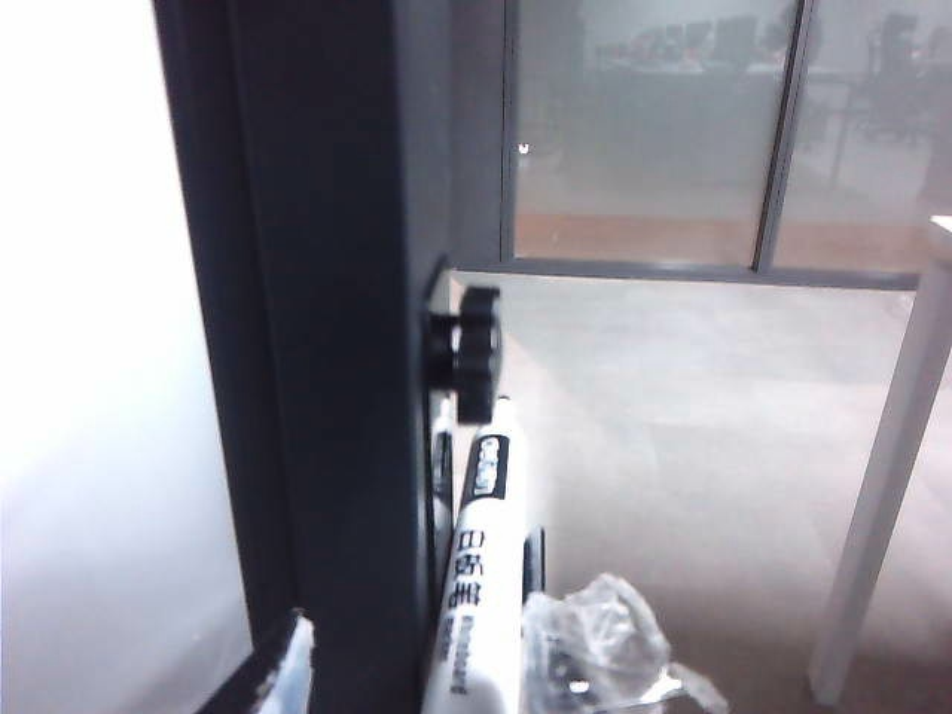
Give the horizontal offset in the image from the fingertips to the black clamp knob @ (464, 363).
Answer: right by 0.2 in
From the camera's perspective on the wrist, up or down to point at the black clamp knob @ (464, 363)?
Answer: up
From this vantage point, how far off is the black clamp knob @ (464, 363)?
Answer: 3.8 in
